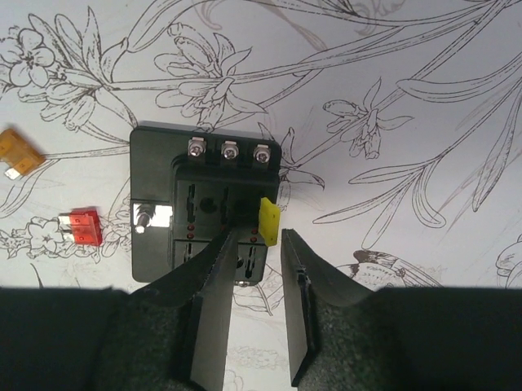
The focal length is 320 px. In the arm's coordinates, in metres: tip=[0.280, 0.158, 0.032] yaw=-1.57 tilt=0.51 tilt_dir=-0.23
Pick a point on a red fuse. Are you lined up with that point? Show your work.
Red fuse: at (80, 227)
Where the gripper would land: (250, 230)
Error right in the picture ≈ -0.085 m
Error up in the picture ≈ -0.001 m
Picture right, in the arm's axes = (cos(yaw), sin(yaw)) = (cos(-1.57), sin(-1.57)) = (0.001, -1.000)
Picture up, in the arm's axes = (-sin(yaw), cos(yaw)) = (1.000, 0.001)
Move = error right · picture right + error up · picture up = -0.085 · (0.001, -1.000) + (-0.001) · (1.000, 0.001) = (-0.001, 0.085) m
New position = tip + move = (0.280, 0.158) + (-0.001, 0.085) = (0.279, 0.243) m
Length of the move = √((-0.001)² + 0.085²) = 0.085 m
Lined up (within 0.02 m)? 0.085 ≥ 0.02, so no
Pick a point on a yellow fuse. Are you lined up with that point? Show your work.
Yellow fuse: at (269, 211)
Where the gripper would land: (250, 230)
Error right in the picture ≈ 0.008 m
Error up in the picture ≈ 0.014 m
Picture right, in the arm's axes = (cos(yaw), sin(yaw)) = (cos(-1.57), sin(-1.57)) = (0.001, -1.000)
Picture up, in the arm's axes = (-sin(yaw), cos(yaw)) = (1.000, 0.001)
Move = error right · picture right + error up · picture up = 0.008 · (0.001, -1.000) + 0.014 · (1.000, 0.001) = (0.014, -0.008) m
New position = tip + move = (0.280, 0.158) + (0.014, -0.008) = (0.294, 0.150) m
Length of the move = √(0.014² + (-0.008)²) = 0.016 m
Lined up (within 0.02 m)? 0.016 < 0.02, so yes
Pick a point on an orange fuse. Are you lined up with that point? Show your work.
Orange fuse: at (22, 158)
Where the gripper would land: (250, 230)
Error right in the picture ≈ -0.101 m
Error up in the picture ≈ 0.036 m
Picture right, in the arm's axes = (cos(yaw), sin(yaw)) = (cos(-1.57), sin(-1.57)) = (0.001, -1.000)
Picture up, in the arm's axes = (-sin(yaw), cos(yaw)) = (1.000, 0.001)
Move = error right · picture right + error up · picture up = -0.101 · (0.001, -1.000) + 0.036 · (1.000, 0.001) = (0.036, 0.101) m
New position = tip + move = (0.280, 0.158) + (0.036, 0.101) = (0.316, 0.259) m
Length of the move = √(0.036² + 0.101²) = 0.107 m
Lined up (within 0.02 m)? 0.107 ≥ 0.02, so no
